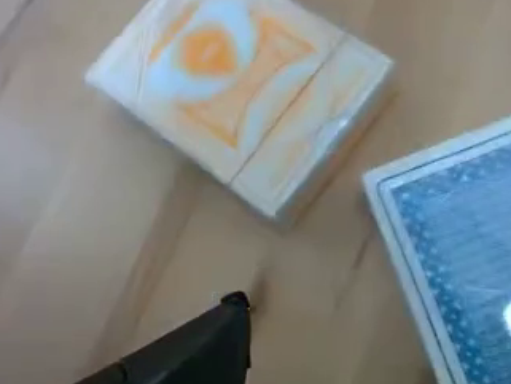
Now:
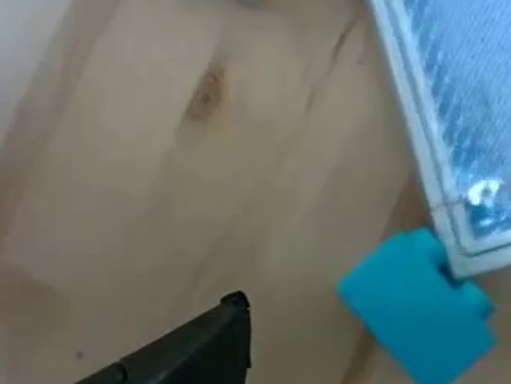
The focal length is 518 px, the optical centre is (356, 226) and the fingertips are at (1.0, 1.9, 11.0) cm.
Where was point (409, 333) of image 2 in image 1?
out of view
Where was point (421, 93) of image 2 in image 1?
[425, 297]
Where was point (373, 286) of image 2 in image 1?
out of view
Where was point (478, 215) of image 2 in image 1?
out of view
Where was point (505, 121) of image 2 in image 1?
[500, 321]
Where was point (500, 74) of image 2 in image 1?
[492, 280]
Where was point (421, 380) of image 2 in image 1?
out of view
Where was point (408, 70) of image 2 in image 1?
[414, 279]
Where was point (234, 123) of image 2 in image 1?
[278, 326]
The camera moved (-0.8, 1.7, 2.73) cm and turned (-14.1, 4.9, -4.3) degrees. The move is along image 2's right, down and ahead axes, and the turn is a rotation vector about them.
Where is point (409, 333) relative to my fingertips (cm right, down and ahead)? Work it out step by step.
Match in image 1: out of view, so can't triangulate
Depth by eye ≈ 10.9 cm
Right of the camera = (x − centre x) × depth / focal length = (409 − 356) × 10.9 / 518 = 1.1 cm
Down from the camera = (y − centre y) × depth / focal length = (333 − 226) × 10.9 / 518 = 2.3 cm
From the fingertips = (right, down, depth) − fingertips = (1.1, 2.3, 10.9) − (1.0, 1.9, 11.0) = (0.1, 0.4, -0.1) cm
Would closing now pinch that exact spot? yes
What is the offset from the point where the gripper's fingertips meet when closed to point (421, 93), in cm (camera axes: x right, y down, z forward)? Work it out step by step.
Match in image 1: (425, 297)
Lens distortion: small
Corrected for the turn = (425, 297) rotated by (14.1, -4.9, 4.3) degrees = (379, 172)
Parallax in y = 172 − 93 = 79 px
Pixels from centre = 172 − 226 = -54 px
Depth = (focal length × move down − pixels from centre × move ahead) / parallax = (518 × 1.7 − (-54) × 2.73) / 79 = (880.6 − (-147.42)) / 79 = 1028.02 / 79 = 13.0 cm
Right of the camera = (x − centre x) × depth / focal length = (421 − 356) × 13.0 / 518 = 1.6 cm
Down from the camera = (y − centre y) × depth / focal length = (93 − 226) × 13.0 / 518 = -3.3 cm
From the fingertips = (right, down, depth) − fingertips = (1.6, -3.3, 13.0) − (1.0, 1.9, 11.0) = (0.6, -5.2, 2.0) cm
Would closing now pinch that exact spot? no
